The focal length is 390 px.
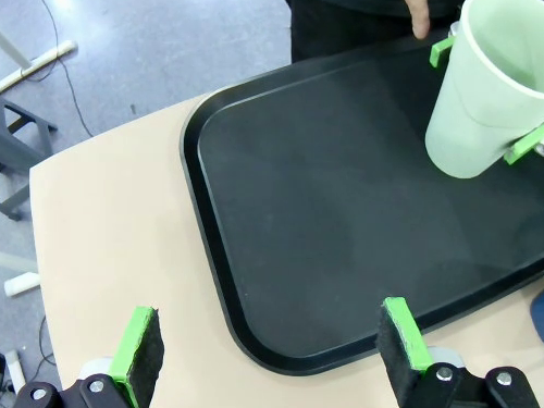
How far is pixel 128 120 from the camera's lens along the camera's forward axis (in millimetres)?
1409

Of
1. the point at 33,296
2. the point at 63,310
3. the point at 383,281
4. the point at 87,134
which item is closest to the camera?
the point at 383,281

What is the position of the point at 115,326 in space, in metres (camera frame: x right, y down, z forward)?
(-0.140, 0.110, 0.324)

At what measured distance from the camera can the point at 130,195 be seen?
14.08 inches

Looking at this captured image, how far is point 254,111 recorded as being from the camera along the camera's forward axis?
0.36 m

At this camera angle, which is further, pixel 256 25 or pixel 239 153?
pixel 256 25

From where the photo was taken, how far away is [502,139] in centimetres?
23.7

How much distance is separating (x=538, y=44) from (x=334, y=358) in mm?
277

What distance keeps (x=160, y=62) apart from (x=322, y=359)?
1.45m

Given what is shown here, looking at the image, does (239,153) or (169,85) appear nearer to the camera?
(239,153)

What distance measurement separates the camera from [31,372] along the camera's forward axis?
3.797ft

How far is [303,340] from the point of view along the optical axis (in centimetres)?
30.4

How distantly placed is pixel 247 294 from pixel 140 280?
0.321ft

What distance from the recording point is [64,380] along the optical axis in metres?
0.31

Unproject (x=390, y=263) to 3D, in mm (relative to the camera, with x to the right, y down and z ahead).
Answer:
(98, 49, 314)

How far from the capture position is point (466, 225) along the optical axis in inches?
12.42

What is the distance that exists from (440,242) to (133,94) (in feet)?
4.59

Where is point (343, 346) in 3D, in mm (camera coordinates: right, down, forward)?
(57, 114, 299)

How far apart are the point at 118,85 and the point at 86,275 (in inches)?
52.17

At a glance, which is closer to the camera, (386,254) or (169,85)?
(386,254)

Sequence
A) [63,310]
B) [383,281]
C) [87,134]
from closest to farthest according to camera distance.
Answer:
[383,281], [63,310], [87,134]

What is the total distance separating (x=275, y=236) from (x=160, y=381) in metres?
0.16

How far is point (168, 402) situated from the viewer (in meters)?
0.30
